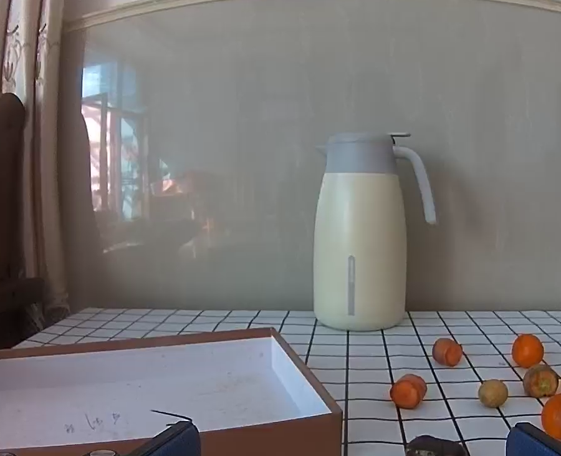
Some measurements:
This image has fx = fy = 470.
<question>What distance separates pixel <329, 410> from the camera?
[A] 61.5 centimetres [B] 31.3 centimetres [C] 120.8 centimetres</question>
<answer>B</answer>
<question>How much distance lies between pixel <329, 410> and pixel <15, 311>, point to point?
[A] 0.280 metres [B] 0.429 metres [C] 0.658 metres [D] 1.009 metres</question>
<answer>C</answer>
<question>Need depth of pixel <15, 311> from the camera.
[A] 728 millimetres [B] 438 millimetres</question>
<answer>A</answer>
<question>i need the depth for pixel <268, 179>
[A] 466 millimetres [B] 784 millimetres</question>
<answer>B</answer>
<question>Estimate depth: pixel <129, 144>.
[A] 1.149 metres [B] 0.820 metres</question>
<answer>B</answer>
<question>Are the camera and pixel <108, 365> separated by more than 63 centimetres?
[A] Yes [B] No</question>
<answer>B</answer>
